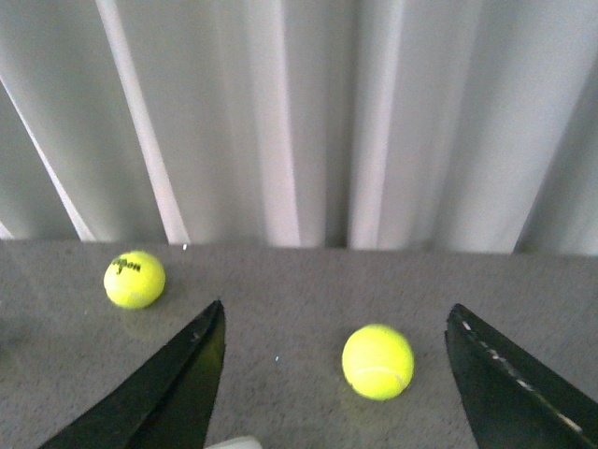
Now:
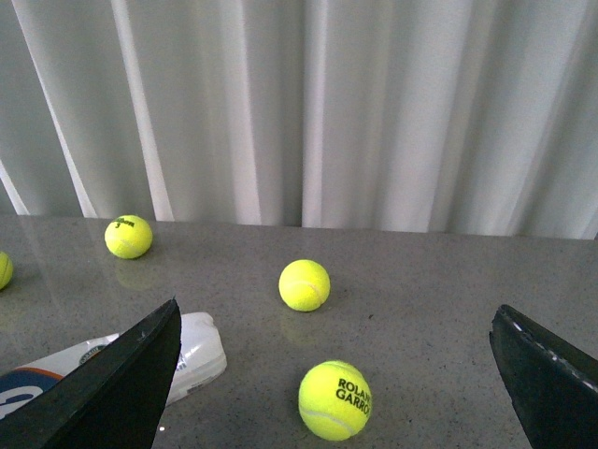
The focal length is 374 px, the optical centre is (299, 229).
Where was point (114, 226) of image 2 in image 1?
[115, 272]
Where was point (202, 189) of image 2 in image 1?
[223, 204]
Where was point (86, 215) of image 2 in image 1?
[82, 237]
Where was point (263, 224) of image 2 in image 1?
[303, 245]
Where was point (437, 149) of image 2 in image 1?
[545, 152]
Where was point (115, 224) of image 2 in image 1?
[116, 267]
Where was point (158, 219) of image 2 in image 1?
[170, 241]
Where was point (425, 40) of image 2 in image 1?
out of view
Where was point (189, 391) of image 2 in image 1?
out of view
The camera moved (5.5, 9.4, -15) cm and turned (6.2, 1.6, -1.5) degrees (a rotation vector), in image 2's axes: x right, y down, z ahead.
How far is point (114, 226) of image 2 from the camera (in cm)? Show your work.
Same point in image 1: (115, 272)
Lens distortion: small
Without the rotation = (115, 272) rotated by (-6.2, -1.6, 1.5) degrees = (97, 309)
Parallax in y = 309 - 226 = 83 px
Pixels from centre = 309 - 229 = 80 px
Depth = (focal length * move down - pixels from centre * move ahead) / parallax = (374 * 9.4 - 80 * (-15)) / 83 = (3515.6 - (-1200)) / 83 = 4715.6 / 83 = 56.8 cm
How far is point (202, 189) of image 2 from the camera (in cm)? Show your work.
Same point in image 1: (223, 204)
Lens distortion: small
Without the rotation = (223, 204) rotated by (-6.2, -1.6, 1.5) degrees = (212, 242)
Parallax in y = 242 - 189 = 53 px
Pixels from centre = 242 - 229 = 13 px
Depth = (focal length * move down - pixels from centre * move ahead) / parallax = (374 * 9.4 - 13 * (-15)) / 53 = (3515.6 - (-195)) / 53 = 3710.6 / 53 = 70.0 cm
